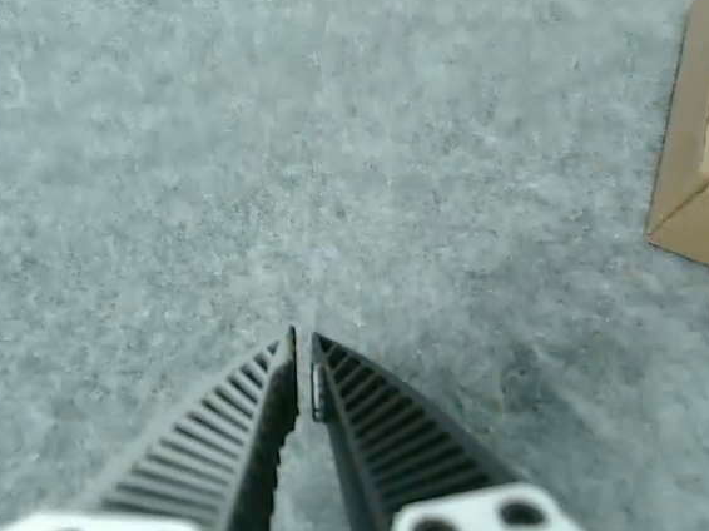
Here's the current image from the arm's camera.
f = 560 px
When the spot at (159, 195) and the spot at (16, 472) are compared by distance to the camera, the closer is the spot at (16, 472).
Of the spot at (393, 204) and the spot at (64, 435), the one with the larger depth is the spot at (393, 204).
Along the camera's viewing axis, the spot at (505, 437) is 188 millimeters out.
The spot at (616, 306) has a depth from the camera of 207 millimeters.
